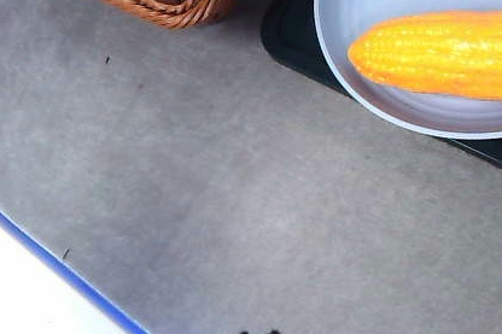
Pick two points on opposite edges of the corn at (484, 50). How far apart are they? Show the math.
Real size ≈ 4.5 cm
Edge pixels: (482, 97), (487, 12)
Size in pixels = √((487 − 482)² + (97 − 12)²) = 85 px
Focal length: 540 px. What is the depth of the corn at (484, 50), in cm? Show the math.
Depth = focal length × real size / size in pixels = 540 × 4.5 / 85 = 28.6 cm
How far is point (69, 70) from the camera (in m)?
0.456
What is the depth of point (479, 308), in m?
0.300
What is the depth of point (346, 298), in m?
0.329
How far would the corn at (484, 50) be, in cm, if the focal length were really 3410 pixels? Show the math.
Depth = focal length × real size / size in pixels = 3410 × 4.5 / 85 = 180.5 cm
